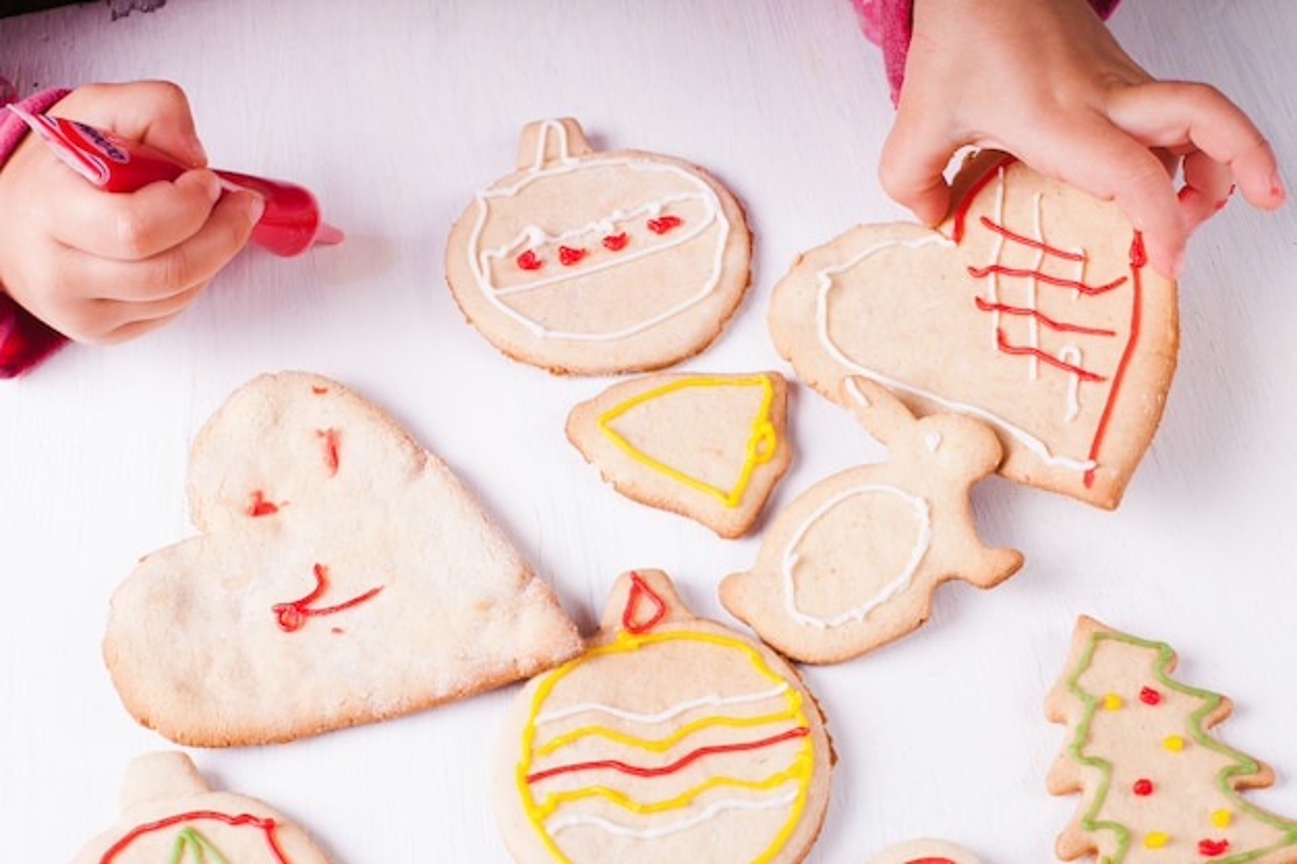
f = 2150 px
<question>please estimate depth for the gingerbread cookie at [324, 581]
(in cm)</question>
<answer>44.0 cm</answer>
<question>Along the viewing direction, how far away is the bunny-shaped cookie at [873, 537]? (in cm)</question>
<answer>44.4 cm</answer>
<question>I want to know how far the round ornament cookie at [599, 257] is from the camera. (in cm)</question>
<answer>48.1 cm</answer>
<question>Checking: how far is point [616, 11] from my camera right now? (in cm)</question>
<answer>52.9 cm</answer>
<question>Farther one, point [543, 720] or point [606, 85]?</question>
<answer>point [606, 85]</answer>
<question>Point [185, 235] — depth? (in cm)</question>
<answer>44.9 cm</answer>
